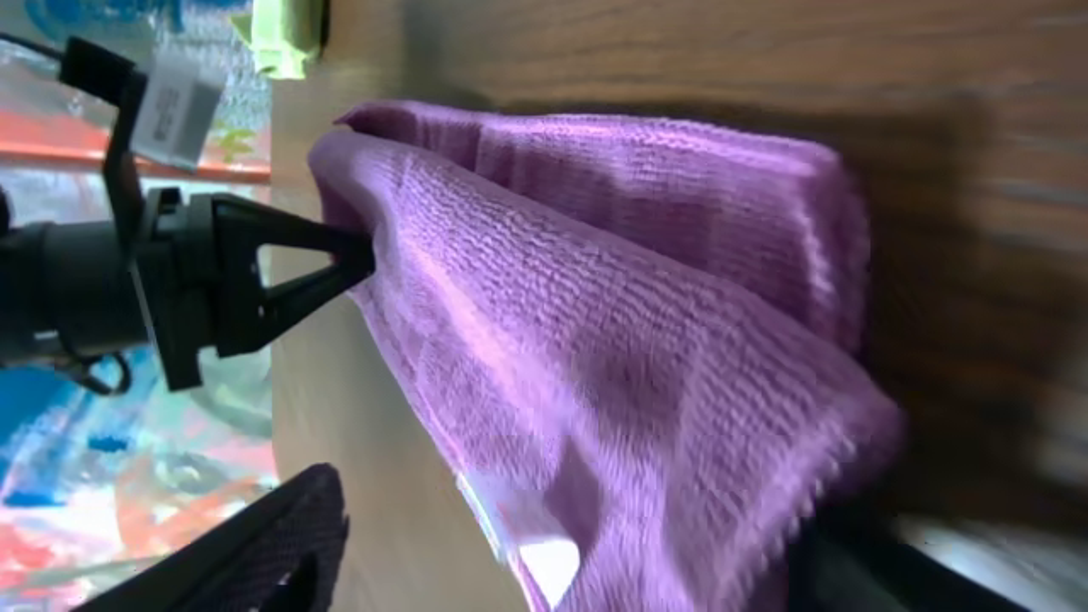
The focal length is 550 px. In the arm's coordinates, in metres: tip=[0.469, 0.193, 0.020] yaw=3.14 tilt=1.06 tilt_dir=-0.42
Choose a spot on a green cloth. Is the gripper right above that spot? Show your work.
Green cloth: pixel (281, 28)
Spot straight below the gripper: (606, 488)
Error right in the picture ≈ -0.382 m
Error up in the picture ≈ 0.218 m
Picture right, in the arm's axes = (cos(yaw), sin(yaw)) = (cos(3.14), sin(3.14)) = (-1.000, 0.002)
Picture up, in the arm's axes = (-sin(yaw), cos(yaw)) = (-0.002, -1.000)
Move = error right · picture right + error up · picture up = -0.382 · (-1.000, 0.002) + 0.218 · (-0.002, -1.000) = (0.382, -0.219) m
New position = tip + move = (0.469, 0.193) + (0.382, -0.219) = (0.851, -0.026) m
Distance to move = √(0.382² + (-0.219)²) = 0.440 m
Lined up (within 0.02 m)? 0.440 ≥ 0.02, so no
